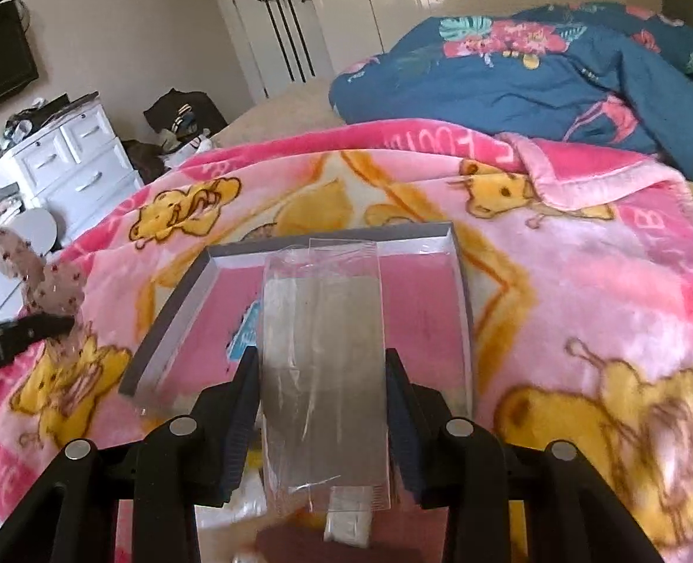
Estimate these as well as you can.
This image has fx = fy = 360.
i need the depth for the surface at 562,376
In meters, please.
0.240
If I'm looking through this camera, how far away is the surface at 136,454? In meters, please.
0.067
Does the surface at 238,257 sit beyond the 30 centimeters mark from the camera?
yes
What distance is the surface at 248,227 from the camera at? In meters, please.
0.520
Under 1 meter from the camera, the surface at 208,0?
no
